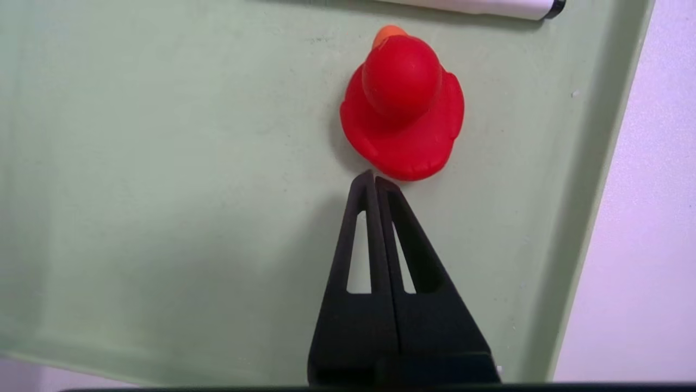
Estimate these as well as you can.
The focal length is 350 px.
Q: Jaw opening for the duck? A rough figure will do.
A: 5 centimeters.
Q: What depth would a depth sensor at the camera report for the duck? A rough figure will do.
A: 11 centimeters.
